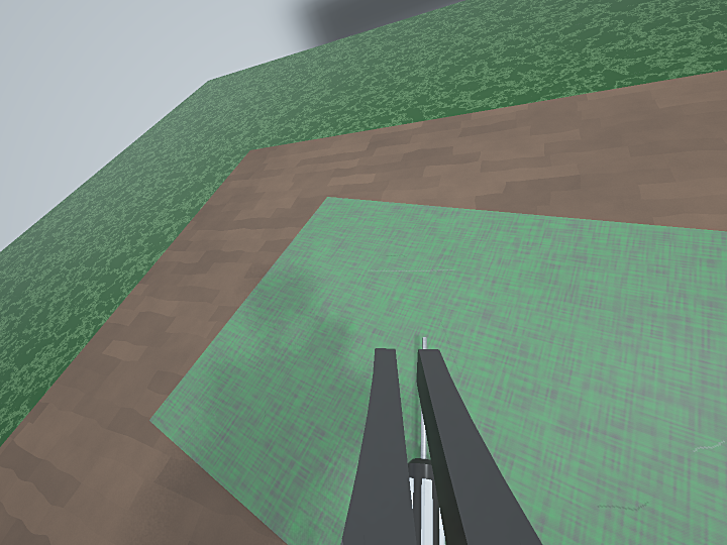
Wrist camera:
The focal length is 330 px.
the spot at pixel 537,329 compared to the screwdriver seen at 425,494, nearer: the screwdriver seen at 425,494
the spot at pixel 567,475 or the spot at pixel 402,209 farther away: the spot at pixel 402,209
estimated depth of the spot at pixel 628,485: 15.9 cm
